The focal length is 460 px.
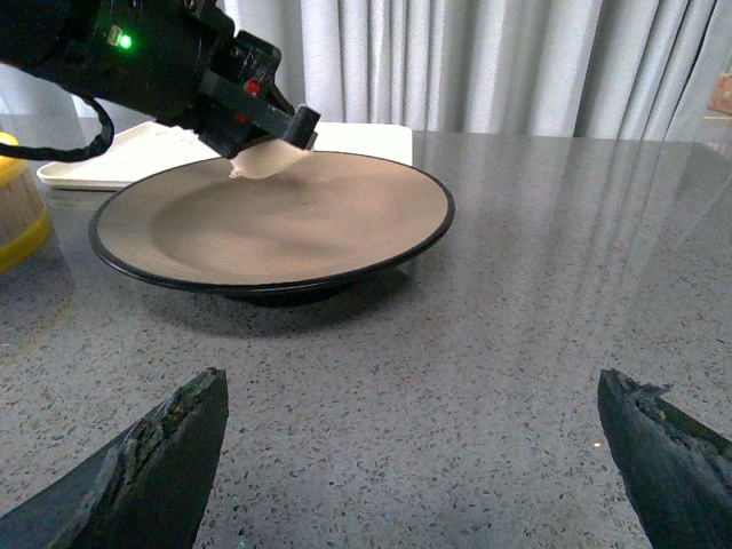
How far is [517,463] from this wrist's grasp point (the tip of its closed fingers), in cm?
10.8

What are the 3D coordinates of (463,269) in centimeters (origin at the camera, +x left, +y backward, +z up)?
(-6.8, -31.9, 0.7)

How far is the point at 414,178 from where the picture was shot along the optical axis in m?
0.34

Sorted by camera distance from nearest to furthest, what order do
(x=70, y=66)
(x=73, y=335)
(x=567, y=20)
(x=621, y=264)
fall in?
(x=70, y=66), (x=73, y=335), (x=621, y=264), (x=567, y=20)

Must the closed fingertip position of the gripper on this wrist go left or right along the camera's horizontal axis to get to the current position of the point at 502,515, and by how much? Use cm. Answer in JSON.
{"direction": "right", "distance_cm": 4.1}

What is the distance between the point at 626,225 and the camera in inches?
15.31

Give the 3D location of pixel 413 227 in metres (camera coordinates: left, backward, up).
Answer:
(-0.029, -0.284, 0.033)

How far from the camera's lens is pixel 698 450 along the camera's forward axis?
0.07 m

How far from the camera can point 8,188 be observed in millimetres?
311

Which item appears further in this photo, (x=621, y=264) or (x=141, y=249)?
(x=621, y=264)

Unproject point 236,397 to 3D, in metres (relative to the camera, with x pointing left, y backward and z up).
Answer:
(0.060, -0.210, -0.054)

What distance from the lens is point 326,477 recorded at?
0.17m

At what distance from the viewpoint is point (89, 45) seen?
19.6 cm

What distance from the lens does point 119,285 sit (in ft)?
0.97

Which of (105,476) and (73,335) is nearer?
(105,476)

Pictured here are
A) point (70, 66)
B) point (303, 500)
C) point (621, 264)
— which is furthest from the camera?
point (621, 264)

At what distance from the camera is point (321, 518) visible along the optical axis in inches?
6.30

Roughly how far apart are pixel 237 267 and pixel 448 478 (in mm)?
181

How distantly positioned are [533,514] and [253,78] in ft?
0.80

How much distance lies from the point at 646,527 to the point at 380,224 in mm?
253

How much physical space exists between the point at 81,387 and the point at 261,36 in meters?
0.59

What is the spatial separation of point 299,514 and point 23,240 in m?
0.30

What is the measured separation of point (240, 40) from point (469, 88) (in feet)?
1.64

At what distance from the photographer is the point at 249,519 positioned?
0.16m

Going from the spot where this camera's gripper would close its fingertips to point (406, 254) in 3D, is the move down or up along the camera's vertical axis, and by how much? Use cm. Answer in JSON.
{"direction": "up", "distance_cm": 3.6}

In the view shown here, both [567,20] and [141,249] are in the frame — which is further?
[567,20]

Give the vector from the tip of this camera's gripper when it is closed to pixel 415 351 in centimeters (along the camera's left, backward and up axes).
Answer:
(-1.8, -13.9, -1.5)
